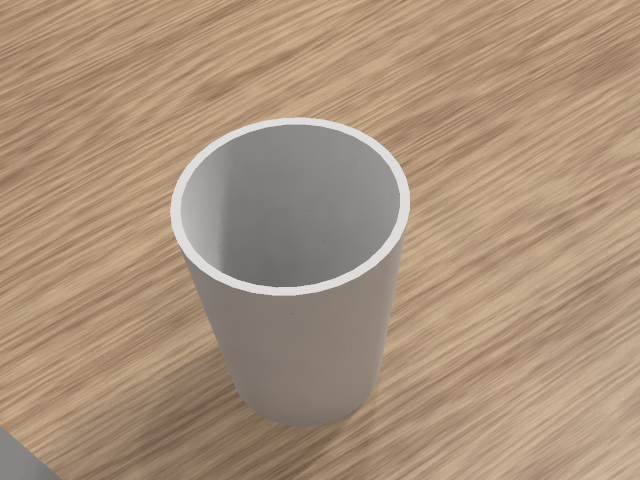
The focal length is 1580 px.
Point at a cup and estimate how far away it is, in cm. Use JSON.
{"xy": [295, 235], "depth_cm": 51.9}
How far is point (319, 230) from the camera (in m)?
0.52
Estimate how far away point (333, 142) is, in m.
0.49
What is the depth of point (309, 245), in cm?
52.2
